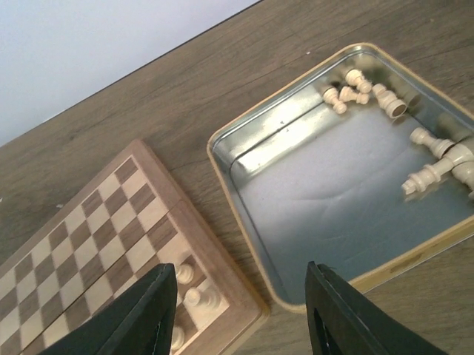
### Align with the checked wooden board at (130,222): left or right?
Left.

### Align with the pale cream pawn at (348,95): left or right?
Right.

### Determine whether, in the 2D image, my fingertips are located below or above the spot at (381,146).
Below.

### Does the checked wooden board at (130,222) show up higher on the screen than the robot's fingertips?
Yep.

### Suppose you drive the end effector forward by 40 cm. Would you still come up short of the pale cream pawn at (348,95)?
Nope.

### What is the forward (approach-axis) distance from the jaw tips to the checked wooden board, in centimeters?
Around 20.3 cm.

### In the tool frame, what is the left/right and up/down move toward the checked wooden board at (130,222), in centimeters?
Left: 12.4 cm, down: 11.4 cm.

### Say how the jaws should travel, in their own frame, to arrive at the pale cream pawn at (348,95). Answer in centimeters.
Right: 11.1 cm, up: 2.3 cm, forward: 23.1 cm.

